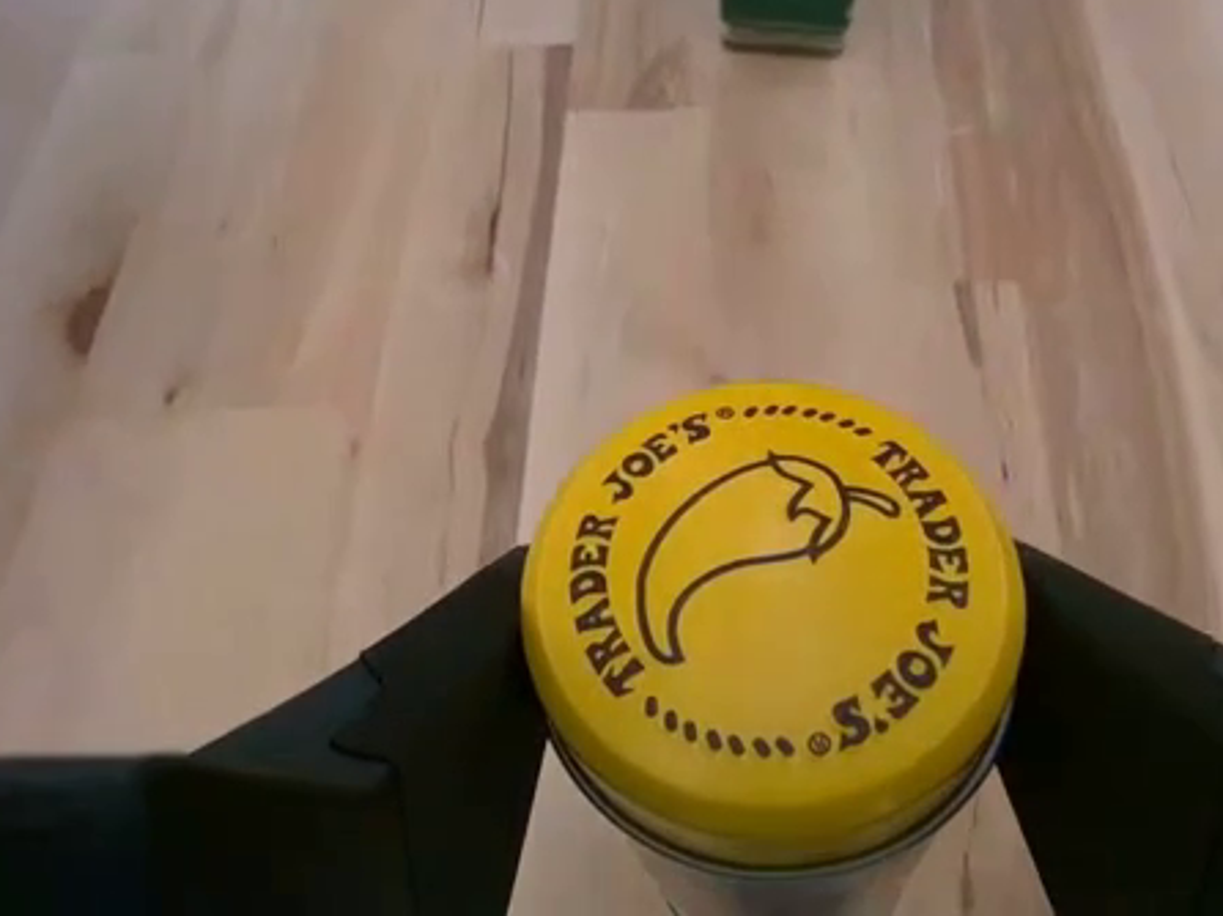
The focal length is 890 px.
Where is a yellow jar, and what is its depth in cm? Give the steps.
Position in the image: (771, 615)
Endpoints: (527, 648), (1024, 648)
Size in pixels = 1024 - 527 = 497 px
Actual size ≈ 4.4 cm
Distance from the camera = focal length · actual size / size in pixels = 890 · 4.4 / 497 = 7.9 cm
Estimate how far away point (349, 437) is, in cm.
23.8
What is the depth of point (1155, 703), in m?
0.064
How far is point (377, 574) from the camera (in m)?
0.221
